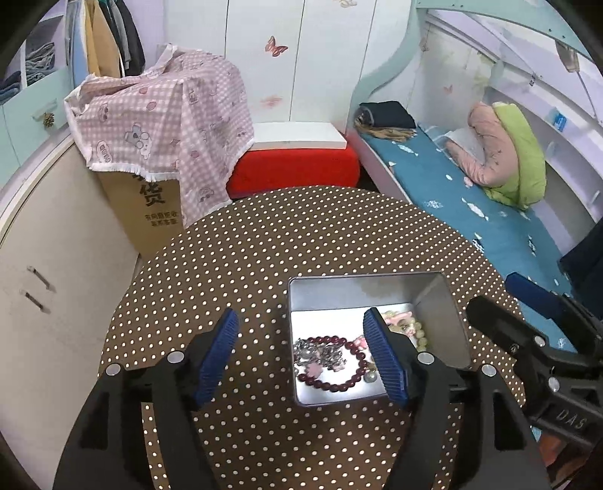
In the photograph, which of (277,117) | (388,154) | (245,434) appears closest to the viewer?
(245,434)

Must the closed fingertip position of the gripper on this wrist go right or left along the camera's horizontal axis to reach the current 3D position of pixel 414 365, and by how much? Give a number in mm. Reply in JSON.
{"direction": "right", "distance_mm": 41}

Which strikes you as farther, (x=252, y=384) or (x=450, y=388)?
(x=252, y=384)

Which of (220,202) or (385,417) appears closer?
(385,417)

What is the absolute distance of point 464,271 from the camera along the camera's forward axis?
285 millimetres

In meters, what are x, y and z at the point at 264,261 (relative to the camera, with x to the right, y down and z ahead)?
(-0.044, 0.010, 0.269)

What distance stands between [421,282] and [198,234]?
0.882ft

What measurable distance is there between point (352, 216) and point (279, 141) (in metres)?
0.99

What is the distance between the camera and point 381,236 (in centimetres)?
30.9

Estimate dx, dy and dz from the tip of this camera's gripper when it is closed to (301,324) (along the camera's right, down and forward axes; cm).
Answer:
(-0.1, 3.6, 9.2)

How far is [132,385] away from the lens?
0.189 feet

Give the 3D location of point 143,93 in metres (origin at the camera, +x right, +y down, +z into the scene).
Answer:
(-0.462, -0.463, 0.436)

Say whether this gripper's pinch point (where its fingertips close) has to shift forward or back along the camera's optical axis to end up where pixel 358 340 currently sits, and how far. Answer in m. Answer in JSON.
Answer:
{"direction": "forward", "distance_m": 0.083}

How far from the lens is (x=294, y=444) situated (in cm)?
15.1

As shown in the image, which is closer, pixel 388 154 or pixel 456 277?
pixel 456 277

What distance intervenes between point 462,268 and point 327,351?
238 millimetres

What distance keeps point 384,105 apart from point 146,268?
4.847ft

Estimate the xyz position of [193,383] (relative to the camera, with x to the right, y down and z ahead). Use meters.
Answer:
(-0.038, 0.045, 0.064)

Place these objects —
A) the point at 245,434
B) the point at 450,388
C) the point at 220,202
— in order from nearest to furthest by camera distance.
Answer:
1. the point at 450,388
2. the point at 245,434
3. the point at 220,202

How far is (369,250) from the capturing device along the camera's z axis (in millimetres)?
292

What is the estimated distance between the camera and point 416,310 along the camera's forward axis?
0.23 metres

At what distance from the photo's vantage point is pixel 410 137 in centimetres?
123.1

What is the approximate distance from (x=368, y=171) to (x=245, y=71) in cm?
93.6

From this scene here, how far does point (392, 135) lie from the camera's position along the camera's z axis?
117.9 cm

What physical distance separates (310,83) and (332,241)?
1321mm

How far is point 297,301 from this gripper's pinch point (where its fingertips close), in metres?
0.08

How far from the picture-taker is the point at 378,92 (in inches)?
47.39
